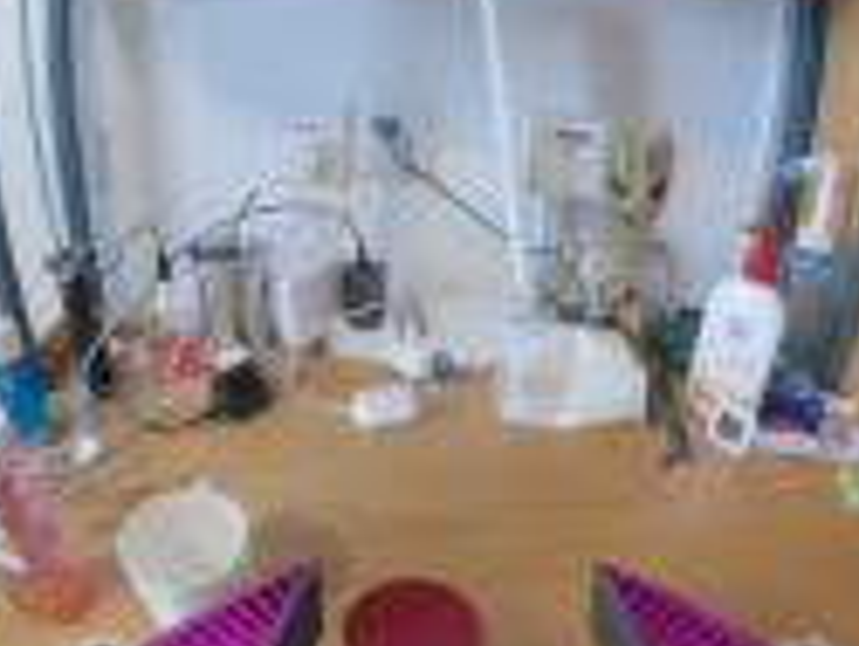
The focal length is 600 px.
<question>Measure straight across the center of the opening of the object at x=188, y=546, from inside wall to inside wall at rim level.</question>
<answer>7.0 centimeters</answer>
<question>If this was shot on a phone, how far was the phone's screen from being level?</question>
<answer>61°</answer>
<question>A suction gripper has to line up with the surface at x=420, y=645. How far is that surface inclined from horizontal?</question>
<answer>0°</answer>
